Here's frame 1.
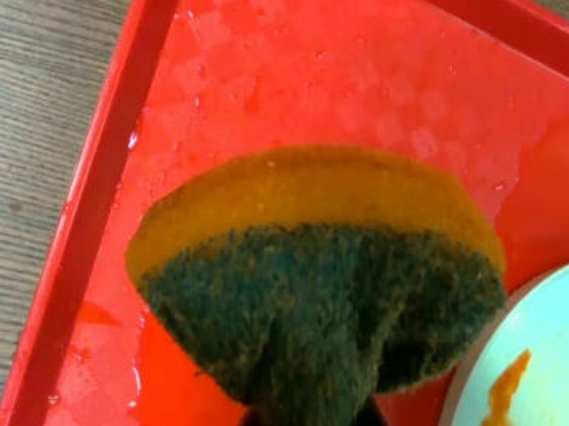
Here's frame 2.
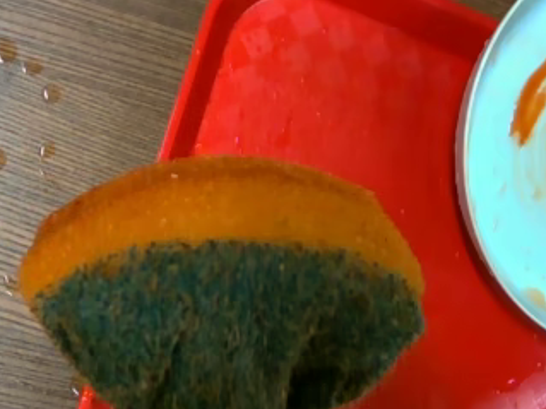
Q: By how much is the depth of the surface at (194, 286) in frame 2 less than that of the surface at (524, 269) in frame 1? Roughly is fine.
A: 17 cm
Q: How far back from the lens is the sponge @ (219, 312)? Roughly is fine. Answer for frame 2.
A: 7 cm
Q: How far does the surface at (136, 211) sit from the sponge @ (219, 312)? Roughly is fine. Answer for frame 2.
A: 2 cm
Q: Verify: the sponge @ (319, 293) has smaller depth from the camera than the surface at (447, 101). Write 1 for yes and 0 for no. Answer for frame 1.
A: 1
